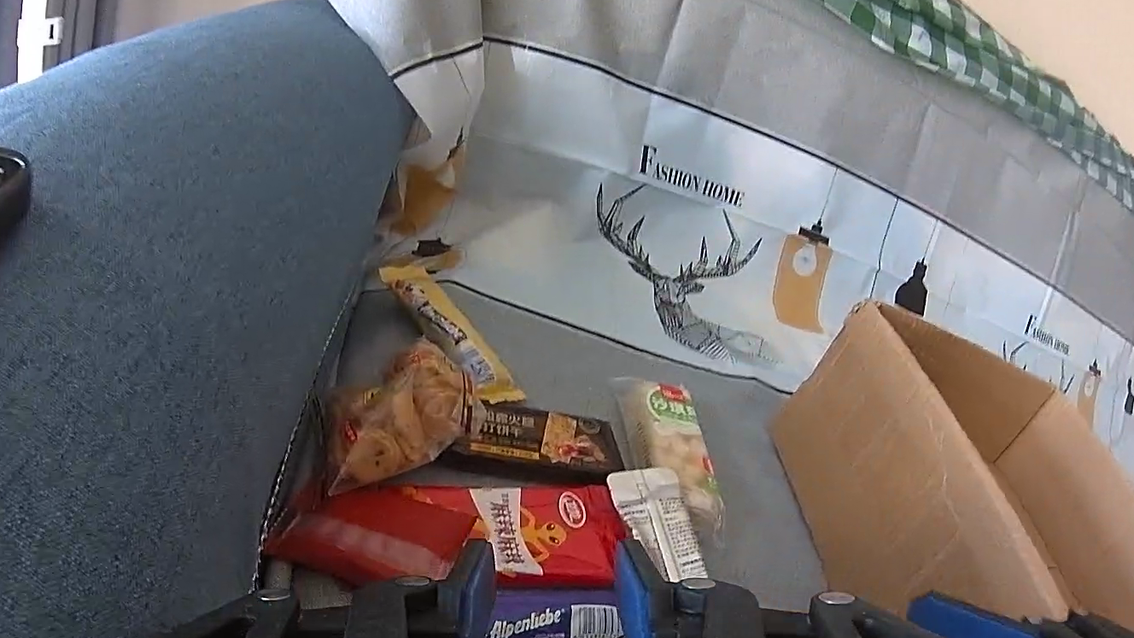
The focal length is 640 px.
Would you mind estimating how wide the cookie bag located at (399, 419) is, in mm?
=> 43 mm
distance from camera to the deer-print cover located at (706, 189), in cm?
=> 59.9 cm
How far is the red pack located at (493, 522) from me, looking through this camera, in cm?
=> 30.0 cm
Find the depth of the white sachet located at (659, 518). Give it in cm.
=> 31.4 cm
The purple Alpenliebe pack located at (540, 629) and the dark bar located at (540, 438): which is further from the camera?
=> the dark bar
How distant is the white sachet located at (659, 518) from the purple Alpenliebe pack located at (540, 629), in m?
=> 0.093 m
